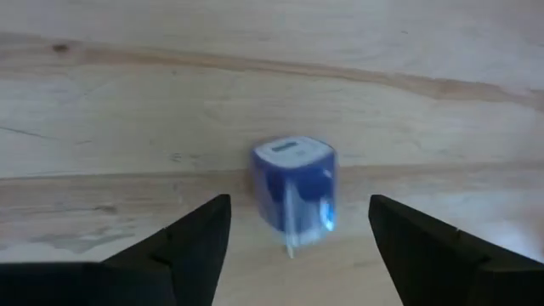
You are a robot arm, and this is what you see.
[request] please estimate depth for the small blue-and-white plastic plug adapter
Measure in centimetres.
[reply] Its depth is about 10.0 centimetres.
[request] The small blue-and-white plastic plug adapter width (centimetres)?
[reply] 3.2 centimetres, roughly.
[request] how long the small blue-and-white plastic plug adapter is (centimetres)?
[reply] Maybe 4.6 centimetres.
